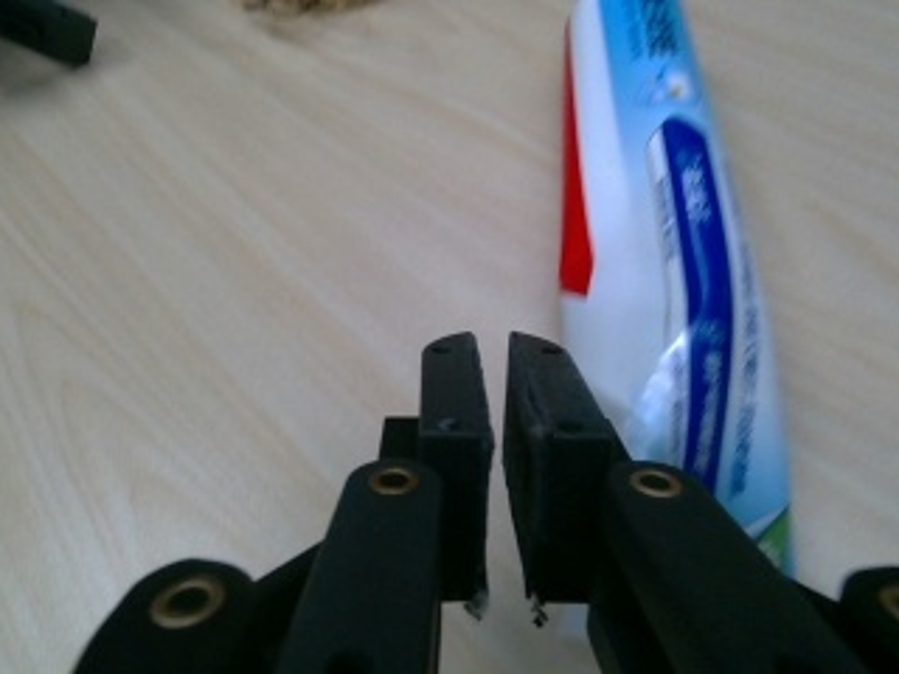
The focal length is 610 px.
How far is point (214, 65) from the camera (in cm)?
25.7
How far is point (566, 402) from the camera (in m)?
0.080
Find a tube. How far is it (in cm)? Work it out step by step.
Position in the image: (678, 254)
Edge pixels: (562, 321), (754, 269)
Size in pixels = √((754 - 562)² + (321 - 269)²) = 199 px
True size ≈ 4.4 cm
Distance from the camera = focal length × true size / size in pixels = 610 × 4.4 / 199 = 13.5 cm
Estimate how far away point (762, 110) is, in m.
0.197
